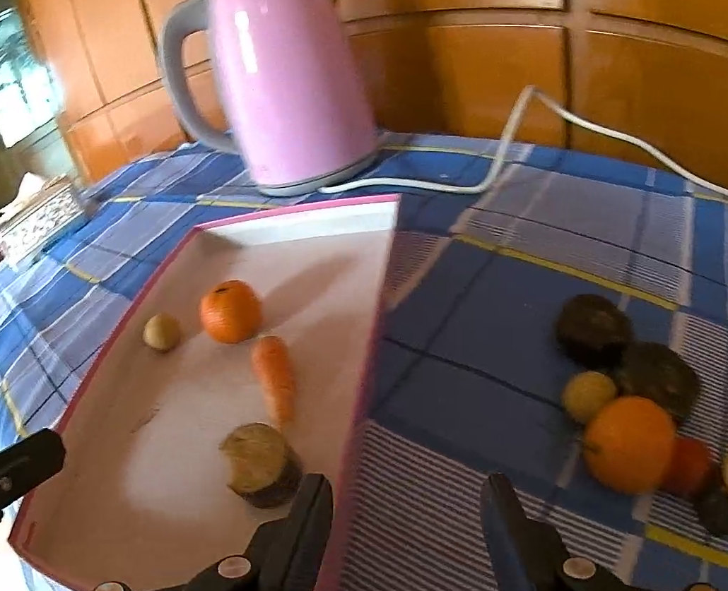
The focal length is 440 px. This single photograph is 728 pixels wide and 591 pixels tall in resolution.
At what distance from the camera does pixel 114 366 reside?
0.258 metres

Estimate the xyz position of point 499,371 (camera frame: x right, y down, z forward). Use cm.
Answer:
(6.9, 3.8, 21.2)

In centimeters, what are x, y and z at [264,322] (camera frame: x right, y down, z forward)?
(-6.4, 1.6, 27.5)

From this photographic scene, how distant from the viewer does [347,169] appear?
421 mm

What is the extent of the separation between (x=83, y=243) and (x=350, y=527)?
1.971 ft

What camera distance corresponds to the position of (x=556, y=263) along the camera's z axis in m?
0.272

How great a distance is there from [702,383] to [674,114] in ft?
0.991

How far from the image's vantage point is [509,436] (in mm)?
182

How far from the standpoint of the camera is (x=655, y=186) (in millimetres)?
322

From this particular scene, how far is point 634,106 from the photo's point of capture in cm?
35.0

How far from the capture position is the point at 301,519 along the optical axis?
3.29 inches

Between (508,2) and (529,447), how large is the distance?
43.2 centimetres

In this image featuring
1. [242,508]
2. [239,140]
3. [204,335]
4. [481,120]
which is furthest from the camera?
[481,120]

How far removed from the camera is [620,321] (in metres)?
0.199

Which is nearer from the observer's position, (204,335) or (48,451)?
(48,451)

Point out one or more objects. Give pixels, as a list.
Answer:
- pink tray [376, 299]

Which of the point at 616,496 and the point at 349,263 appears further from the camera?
the point at 349,263

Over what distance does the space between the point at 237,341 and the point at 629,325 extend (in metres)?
0.224
